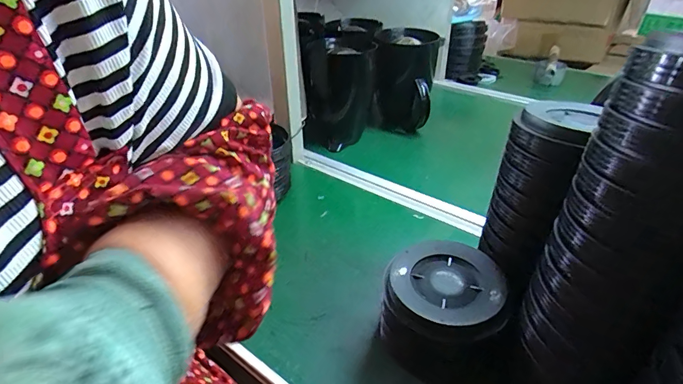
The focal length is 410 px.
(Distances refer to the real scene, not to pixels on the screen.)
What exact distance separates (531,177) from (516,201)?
0.032 meters

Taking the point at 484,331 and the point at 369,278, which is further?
the point at 369,278

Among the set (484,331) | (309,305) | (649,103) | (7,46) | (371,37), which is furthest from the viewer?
(371,37)

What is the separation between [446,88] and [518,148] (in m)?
0.770

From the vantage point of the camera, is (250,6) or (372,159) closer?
(250,6)

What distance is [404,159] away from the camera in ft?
2.951

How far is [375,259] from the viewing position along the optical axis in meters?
0.546

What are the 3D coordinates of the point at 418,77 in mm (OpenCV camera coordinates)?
(150, -224, 799)

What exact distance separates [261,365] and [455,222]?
34.3 cm

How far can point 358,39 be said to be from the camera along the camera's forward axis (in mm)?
869

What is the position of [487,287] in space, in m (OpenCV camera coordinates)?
(0.140, 0.091, 0.392)

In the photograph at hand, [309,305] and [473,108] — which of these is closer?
[309,305]

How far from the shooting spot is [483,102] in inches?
40.95

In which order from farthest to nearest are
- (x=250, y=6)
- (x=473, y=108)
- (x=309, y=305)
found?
1. (x=473, y=108)
2. (x=250, y=6)
3. (x=309, y=305)

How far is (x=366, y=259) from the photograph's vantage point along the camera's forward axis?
548 mm

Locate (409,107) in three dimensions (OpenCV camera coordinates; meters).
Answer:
(0.142, -0.176, 0.853)

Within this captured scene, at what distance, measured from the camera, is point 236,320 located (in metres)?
0.246

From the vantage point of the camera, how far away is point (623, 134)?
0.860 feet

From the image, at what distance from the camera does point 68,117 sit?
0.190 m

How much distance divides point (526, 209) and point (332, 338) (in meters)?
0.241

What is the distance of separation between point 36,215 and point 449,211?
534 mm

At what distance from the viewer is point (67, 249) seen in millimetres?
202

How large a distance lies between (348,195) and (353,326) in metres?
0.262
